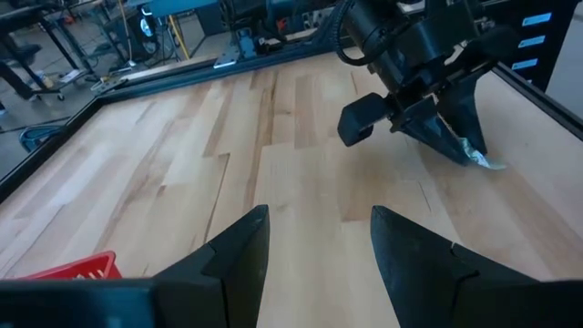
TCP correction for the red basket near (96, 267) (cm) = left by 16.3 and down by 9.4
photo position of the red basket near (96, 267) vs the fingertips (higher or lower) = lower
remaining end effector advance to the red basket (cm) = 8.8
